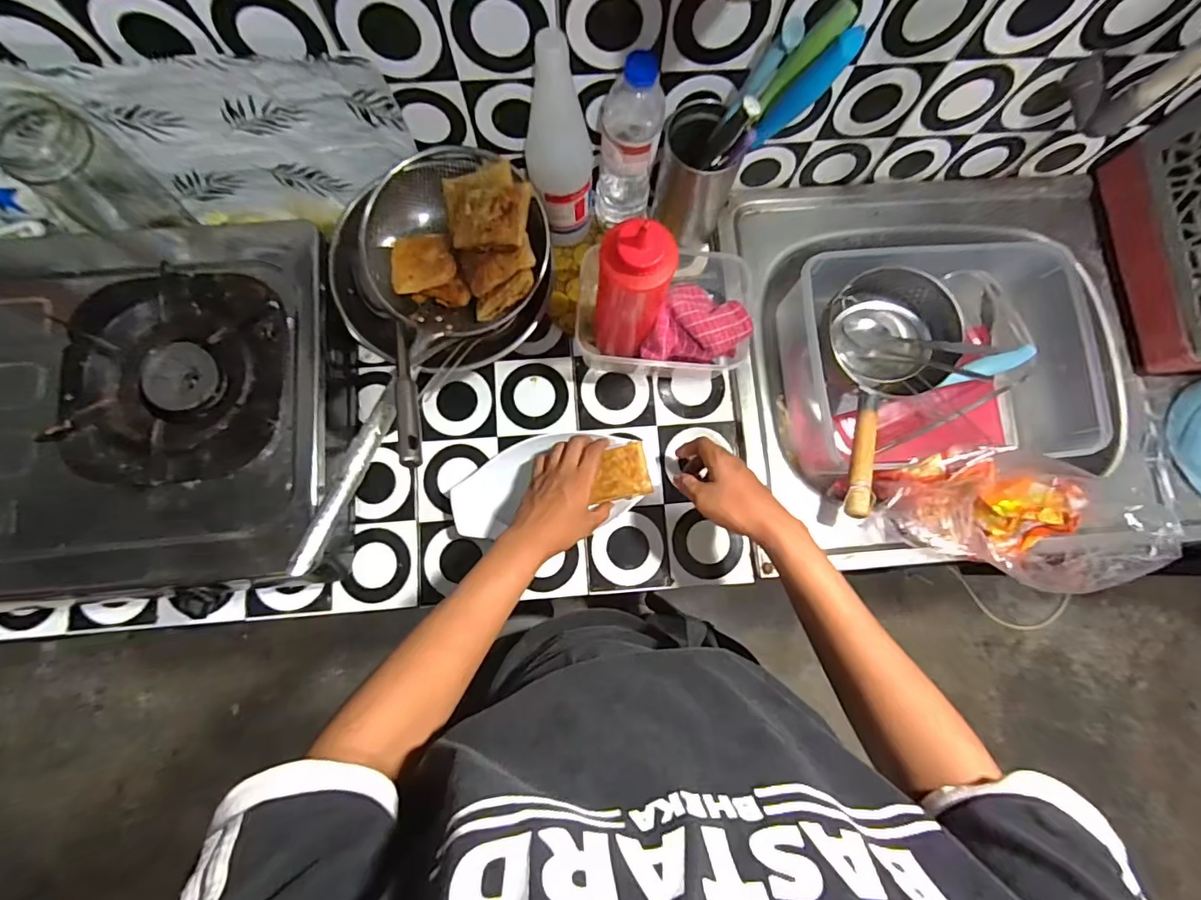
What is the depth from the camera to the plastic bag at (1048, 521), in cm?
54.7
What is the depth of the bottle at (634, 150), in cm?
55.7
